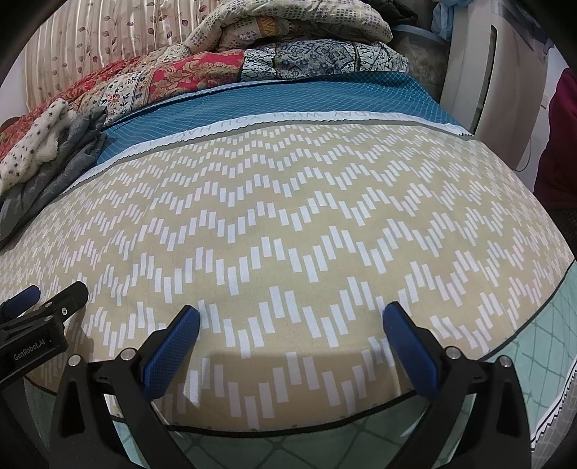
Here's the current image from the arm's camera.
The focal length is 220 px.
The surface at (292, 289) appears at a camera distance of 111 millimeters.
Seen from the camera, the surface at (238, 315) lies at a depth of 102 millimeters.
The depth of the surface at (178, 150) is 229 millimeters.
Along the camera's viewing axis, the surface at (125, 223) is 151 millimeters out.
The distance between the lens and the surface at (353, 232) is 134 millimeters.
From the lens, the surface at (287, 365) is about 87 millimeters away.
